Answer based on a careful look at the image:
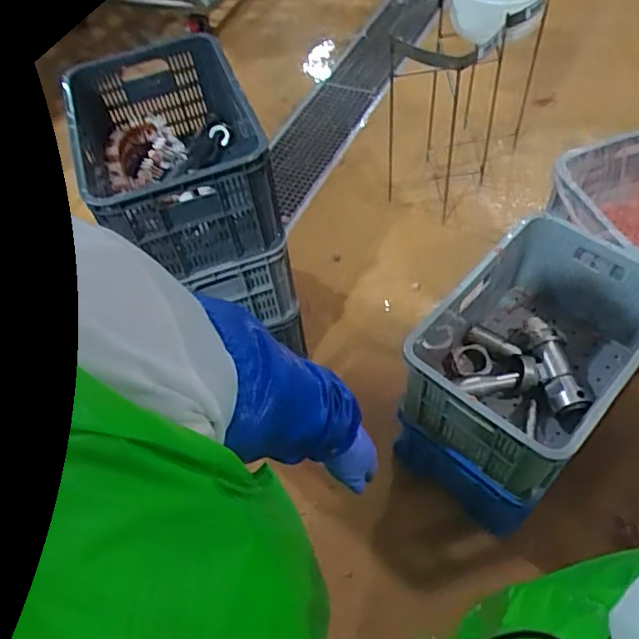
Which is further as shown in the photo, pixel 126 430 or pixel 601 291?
pixel 601 291

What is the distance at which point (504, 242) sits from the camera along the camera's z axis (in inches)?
50.63

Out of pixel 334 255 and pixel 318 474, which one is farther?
pixel 334 255

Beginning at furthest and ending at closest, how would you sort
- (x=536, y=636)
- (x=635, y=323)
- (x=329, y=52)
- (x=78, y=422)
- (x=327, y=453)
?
(x=329, y=52)
(x=635, y=323)
(x=327, y=453)
(x=536, y=636)
(x=78, y=422)

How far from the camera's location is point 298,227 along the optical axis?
6.512 ft

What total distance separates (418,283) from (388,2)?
1379 mm

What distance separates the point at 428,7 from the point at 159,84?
1072 millimetres

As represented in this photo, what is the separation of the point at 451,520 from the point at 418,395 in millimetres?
388

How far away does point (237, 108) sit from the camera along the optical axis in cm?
133.4

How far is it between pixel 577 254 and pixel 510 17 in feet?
2.22

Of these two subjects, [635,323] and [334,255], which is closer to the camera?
[635,323]

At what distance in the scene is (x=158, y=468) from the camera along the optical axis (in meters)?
0.24

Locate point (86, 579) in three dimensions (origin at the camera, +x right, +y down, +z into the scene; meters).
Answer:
(-0.084, 0.094, 0.214)

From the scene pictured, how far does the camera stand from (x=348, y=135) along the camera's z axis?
219.5cm

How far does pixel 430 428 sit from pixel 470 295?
0.30 m

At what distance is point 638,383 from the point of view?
5.173ft

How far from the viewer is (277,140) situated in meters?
2.18

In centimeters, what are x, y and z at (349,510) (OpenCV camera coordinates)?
(7.3, 47.1, 146.0)

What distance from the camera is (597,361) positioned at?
1379 mm

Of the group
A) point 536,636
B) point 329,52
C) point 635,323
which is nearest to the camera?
point 536,636

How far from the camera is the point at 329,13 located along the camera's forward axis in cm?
253.3

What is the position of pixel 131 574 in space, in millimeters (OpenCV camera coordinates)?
(-73, 98, 228)

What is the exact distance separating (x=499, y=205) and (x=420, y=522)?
1.09 meters
